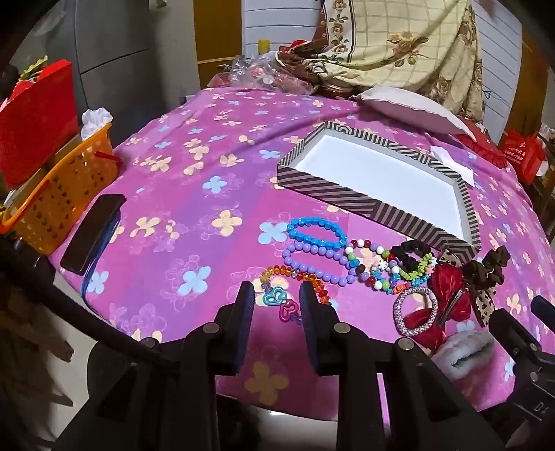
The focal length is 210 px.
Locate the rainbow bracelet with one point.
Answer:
(295,281)

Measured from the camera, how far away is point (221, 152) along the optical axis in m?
0.37

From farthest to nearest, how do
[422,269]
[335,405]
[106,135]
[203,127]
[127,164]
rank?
[203,127] → [127,164] → [106,135] → [422,269] → [335,405]

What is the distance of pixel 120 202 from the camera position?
28.8 centimetres

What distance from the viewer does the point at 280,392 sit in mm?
149

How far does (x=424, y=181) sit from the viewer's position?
35.0 centimetres

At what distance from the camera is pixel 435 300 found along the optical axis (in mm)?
178

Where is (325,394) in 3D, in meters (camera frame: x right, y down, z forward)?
(0.042, 0.144, 0.146)

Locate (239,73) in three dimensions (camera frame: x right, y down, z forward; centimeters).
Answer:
(-16.1, -66.9, 70.3)

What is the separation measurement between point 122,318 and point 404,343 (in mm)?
260

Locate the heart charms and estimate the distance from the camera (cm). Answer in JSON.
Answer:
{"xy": [277, 298], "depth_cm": 20.6}

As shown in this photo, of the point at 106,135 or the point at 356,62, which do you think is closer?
the point at 106,135

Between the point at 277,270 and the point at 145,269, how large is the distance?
6.43 inches

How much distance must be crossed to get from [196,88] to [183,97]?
15.4 centimetres

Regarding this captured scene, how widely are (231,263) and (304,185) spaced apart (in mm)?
149

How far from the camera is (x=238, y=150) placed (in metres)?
0.38

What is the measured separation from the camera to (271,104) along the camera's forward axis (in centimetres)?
59.9

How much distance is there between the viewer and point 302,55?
79.9 centimetres

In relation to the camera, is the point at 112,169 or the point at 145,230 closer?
the point at 145,230
